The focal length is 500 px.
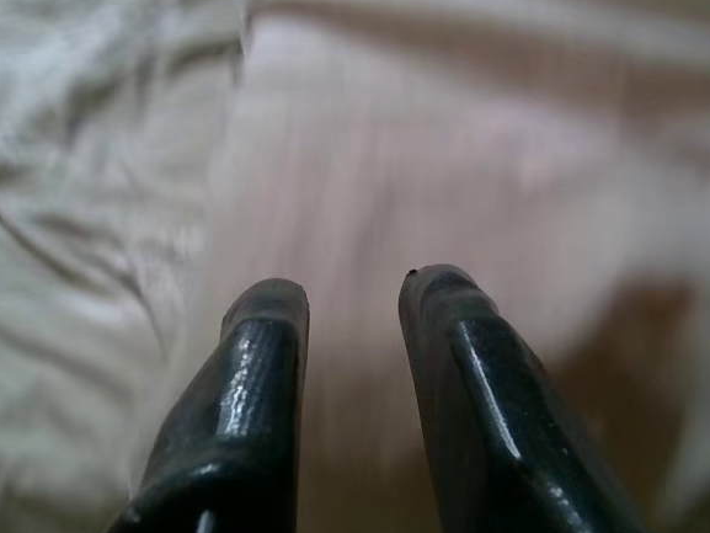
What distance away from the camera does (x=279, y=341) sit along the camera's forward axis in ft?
0.224

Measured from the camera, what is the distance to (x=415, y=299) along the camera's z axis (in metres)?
0.094

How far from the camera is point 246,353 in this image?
0.213ft

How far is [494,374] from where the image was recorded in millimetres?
62

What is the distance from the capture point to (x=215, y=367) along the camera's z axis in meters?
0.064

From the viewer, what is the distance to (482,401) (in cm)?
6.0

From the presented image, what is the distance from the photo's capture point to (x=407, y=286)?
0.342 ft
